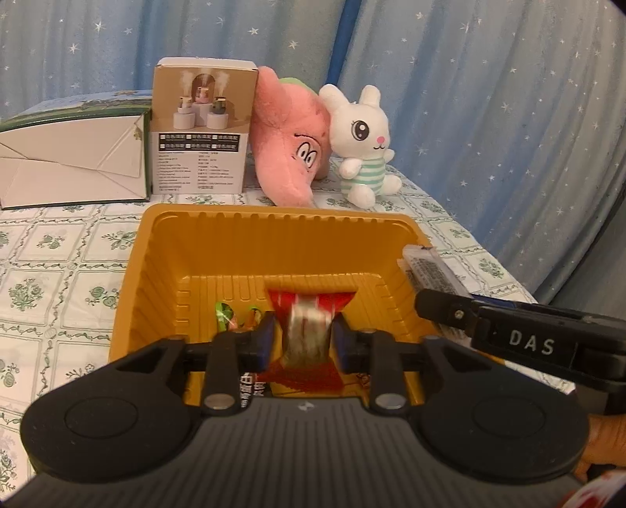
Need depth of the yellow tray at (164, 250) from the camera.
236mm
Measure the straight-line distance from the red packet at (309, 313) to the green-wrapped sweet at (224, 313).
109mm
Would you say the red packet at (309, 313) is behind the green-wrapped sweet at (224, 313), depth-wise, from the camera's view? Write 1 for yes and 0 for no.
0
